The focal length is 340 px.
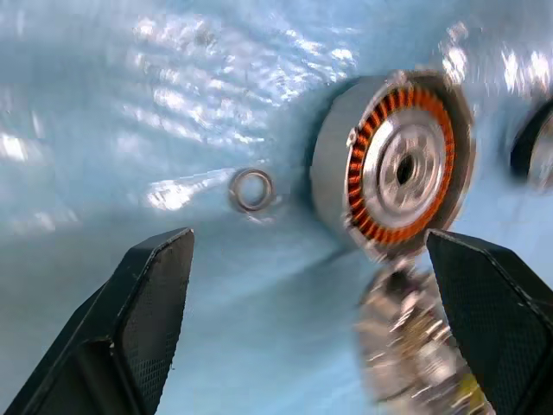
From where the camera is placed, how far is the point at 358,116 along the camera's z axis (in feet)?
0.46

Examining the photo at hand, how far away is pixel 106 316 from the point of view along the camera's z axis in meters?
0.06

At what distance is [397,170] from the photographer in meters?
0.17

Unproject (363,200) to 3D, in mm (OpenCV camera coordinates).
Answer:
(40, -4, 153)

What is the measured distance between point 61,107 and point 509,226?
0.34 m

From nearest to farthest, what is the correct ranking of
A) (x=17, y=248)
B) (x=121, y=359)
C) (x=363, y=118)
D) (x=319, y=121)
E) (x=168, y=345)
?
(x=121, y=359) < (x=168, y=345) < (x=17, y=248) < (x=363, y=118) < (x=319, y=121)

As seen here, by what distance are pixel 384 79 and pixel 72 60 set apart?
0.387 ft

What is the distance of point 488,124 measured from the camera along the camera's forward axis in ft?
0.80

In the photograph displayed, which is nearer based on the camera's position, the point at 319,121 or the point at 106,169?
the point at 106,169

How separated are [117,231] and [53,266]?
0.02m

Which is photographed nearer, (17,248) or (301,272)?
(17,248)

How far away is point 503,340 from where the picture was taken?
0.07 m

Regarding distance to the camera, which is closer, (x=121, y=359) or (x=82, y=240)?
(x=121, y=359)

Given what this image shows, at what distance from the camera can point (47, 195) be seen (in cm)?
11.3

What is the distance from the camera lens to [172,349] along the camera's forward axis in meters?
0.09

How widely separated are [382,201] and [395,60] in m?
0.08

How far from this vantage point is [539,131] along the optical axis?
0.831ft

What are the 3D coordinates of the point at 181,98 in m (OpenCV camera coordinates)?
(-0.035, -0.042, 0.129)

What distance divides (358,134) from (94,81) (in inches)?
3.91

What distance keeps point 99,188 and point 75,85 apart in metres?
0.04

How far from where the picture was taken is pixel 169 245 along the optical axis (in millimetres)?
83

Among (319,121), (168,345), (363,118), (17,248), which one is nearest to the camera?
(168,345)

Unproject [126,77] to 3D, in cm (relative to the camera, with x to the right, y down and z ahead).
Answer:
(-5.1, -4.6, 11.7)
